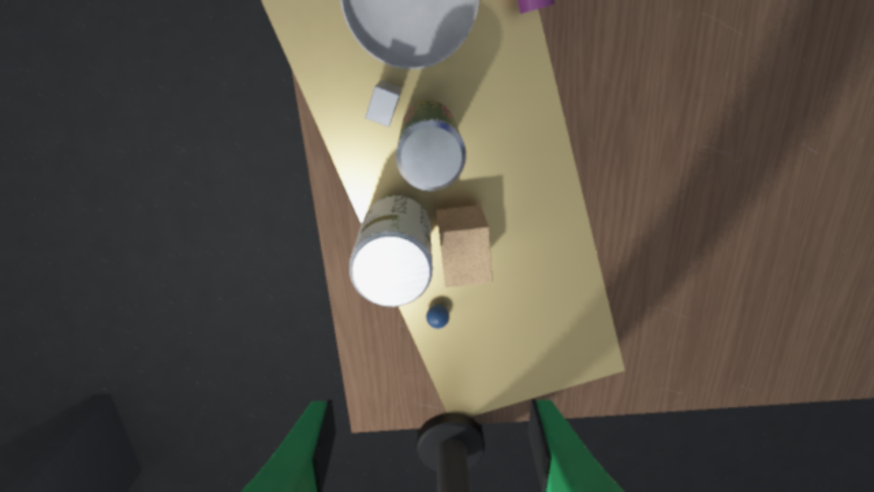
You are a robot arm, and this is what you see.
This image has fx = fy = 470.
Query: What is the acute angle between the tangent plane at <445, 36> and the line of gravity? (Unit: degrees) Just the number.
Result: 90
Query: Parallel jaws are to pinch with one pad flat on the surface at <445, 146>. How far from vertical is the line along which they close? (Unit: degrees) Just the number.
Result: 0
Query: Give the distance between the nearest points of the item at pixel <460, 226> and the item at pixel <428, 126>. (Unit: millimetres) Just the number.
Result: 61
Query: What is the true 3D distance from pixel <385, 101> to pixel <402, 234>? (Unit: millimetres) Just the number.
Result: 113
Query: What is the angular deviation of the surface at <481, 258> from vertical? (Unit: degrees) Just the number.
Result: 90
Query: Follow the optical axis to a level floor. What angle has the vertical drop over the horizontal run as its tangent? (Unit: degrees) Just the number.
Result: 66
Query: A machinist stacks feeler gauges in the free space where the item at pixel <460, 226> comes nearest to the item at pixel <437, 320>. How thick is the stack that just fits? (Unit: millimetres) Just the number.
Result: 51
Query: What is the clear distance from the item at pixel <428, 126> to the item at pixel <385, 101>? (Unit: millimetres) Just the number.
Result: 10
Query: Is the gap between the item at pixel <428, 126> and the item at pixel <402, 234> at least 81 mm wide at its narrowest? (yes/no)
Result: no
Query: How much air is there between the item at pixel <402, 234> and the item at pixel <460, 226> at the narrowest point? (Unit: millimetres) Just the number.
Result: 8
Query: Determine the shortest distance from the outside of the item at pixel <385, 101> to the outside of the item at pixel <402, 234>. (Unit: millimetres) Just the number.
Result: 80
